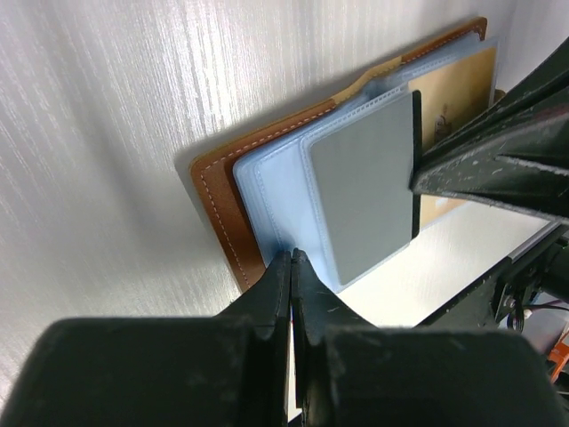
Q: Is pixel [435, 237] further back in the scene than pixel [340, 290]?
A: yes
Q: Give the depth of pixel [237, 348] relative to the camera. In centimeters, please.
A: 3.4 cm
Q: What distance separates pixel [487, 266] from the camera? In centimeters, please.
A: 31.9 cm
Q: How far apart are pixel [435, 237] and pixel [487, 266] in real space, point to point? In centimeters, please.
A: 12.4 cm
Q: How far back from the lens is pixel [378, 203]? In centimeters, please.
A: 16.2 cm
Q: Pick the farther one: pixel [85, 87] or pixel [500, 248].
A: pixel [500, 248]
